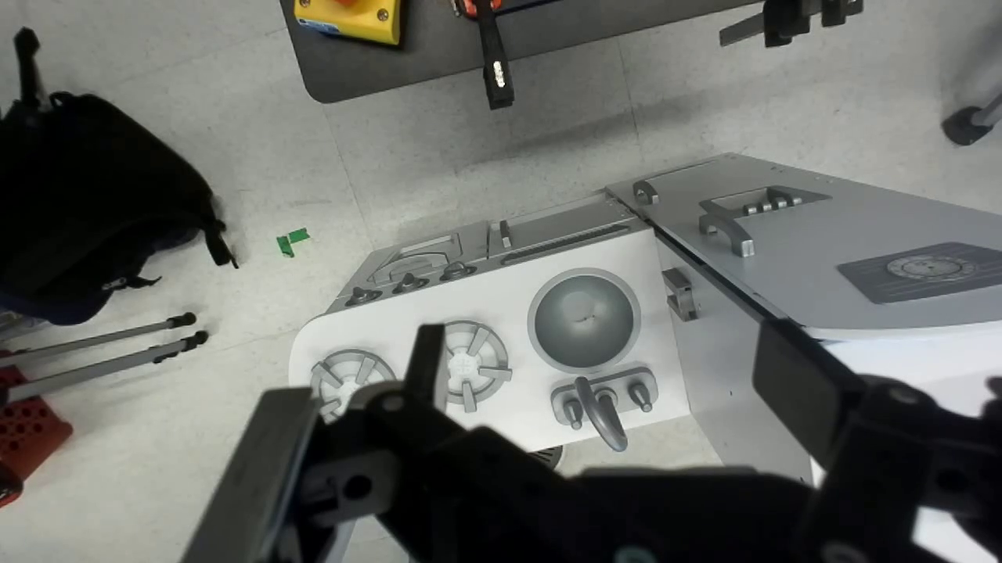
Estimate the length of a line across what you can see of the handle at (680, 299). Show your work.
Real size ≈ 6.9 cm
Edge pixels: (674, 268), (685, 321)
Size in pixels = sqrt((685 - 674)^2 + (321 - 268)^2) = 54 px
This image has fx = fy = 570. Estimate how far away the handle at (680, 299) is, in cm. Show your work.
Distance = focal length * real size / size in pixels = 570 * 6.9 / 54 = 72.8 cm
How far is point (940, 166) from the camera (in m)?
1.230
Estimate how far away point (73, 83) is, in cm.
117.6
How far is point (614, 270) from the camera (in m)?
0.824
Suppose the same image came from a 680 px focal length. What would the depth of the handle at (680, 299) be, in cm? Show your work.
Distance = focal length * real size / size in pixels = 680 * 6.9 / 54 = 86.9 cm
